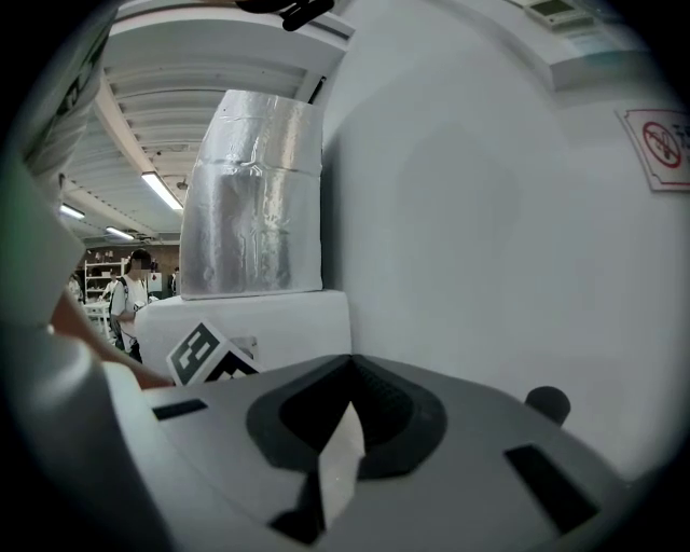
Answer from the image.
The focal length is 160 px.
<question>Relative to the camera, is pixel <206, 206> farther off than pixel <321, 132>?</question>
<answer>No.</answer>
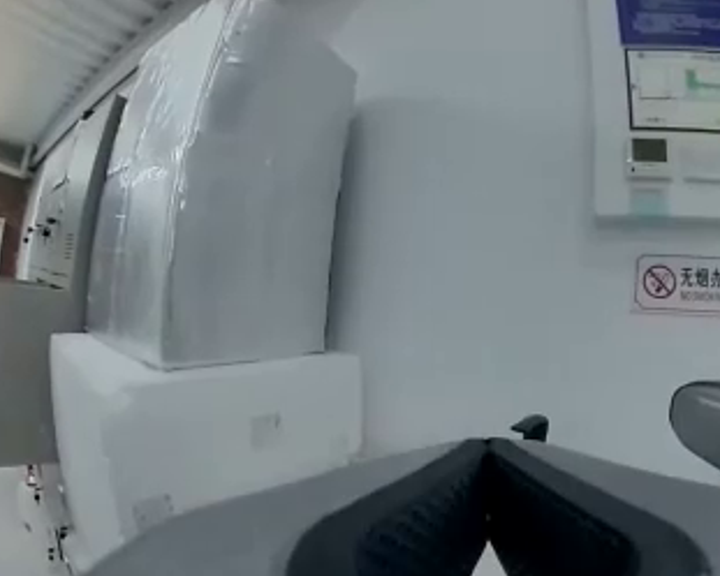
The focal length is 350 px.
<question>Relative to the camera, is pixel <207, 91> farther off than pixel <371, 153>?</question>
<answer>No.</answer>
